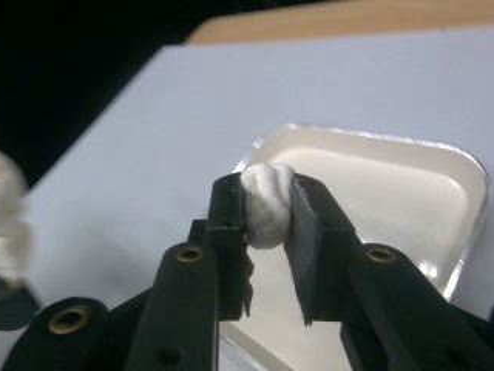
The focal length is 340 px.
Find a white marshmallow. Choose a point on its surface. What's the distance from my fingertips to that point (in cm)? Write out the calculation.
Where the fingertips would meet: pixel (258, 211), depth ≈ 11.2 cm
White marshmallow: pixel (266, 180), depth ≈ 10.5 cm
Ahead = object depth - fingertip depth = 10.5 - 11.2 = -0.7 cm
Right of the fingertips ≈ 0.2 cm
Down from the fingertips ≈ -1.0 cm
Distance = sqrt(ahead^2 + right^2 + down^2) = sqrt((-0.7)^2 + 0.2^2 + (-1.0)^2) = 1.2 cm
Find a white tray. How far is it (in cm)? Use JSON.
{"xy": [409, 184], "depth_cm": 19.7}
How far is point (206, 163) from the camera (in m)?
0.30
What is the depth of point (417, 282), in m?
0.06
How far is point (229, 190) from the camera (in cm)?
9.7
